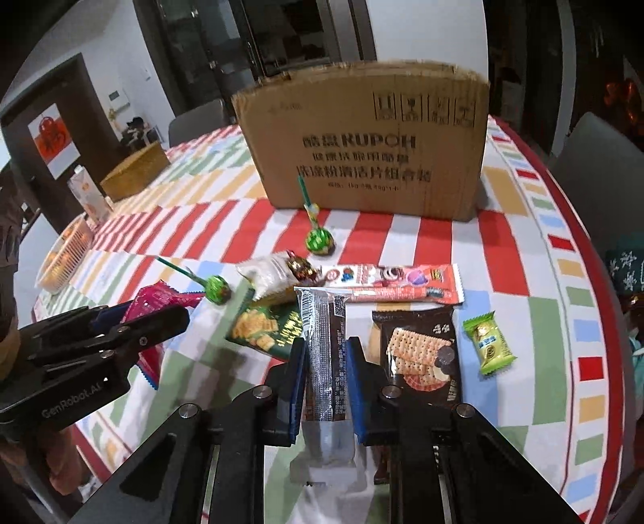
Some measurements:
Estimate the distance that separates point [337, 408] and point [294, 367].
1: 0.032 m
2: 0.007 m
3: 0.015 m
1
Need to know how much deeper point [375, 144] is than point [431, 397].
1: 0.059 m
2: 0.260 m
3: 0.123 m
1
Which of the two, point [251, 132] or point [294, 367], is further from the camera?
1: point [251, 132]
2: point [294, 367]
1
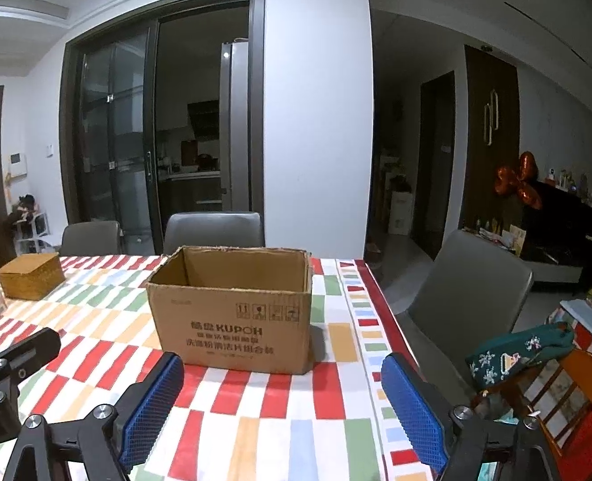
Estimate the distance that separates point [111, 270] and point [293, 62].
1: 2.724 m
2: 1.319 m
2
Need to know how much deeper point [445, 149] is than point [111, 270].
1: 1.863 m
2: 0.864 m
1
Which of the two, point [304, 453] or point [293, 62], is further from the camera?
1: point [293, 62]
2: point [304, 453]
1
